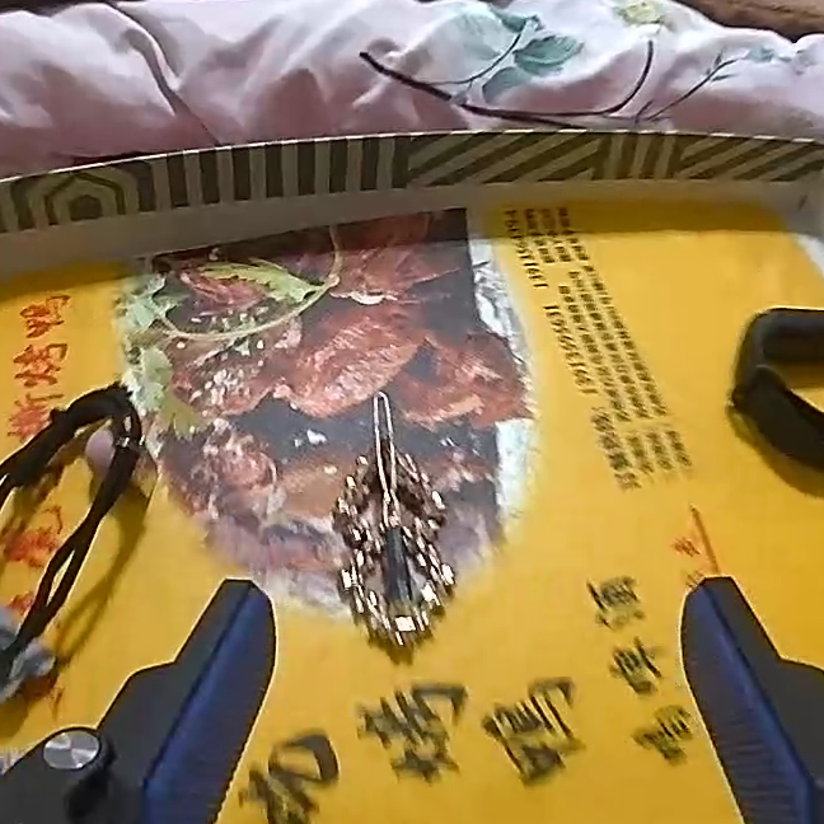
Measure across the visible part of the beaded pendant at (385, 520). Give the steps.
Real span ≈ 2.6 cm
Opposite edges: (336, 524), (441, 516)
Apparent span = sqrt((441 - 336)^2 + (524 - 516)^2) = 105 px
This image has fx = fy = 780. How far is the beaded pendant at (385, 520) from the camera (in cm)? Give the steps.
Distance from the camera = focal length * real span / apparent span = 780 * 2.6 / 105 = 19.3 cm
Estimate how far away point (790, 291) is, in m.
0.274
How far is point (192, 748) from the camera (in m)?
0.082
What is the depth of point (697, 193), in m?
0.285
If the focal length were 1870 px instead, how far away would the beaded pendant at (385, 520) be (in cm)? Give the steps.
Distance from the camera = focal length * real span / apparent span = 1870 * 2.6 / 105 = 46.3 cm
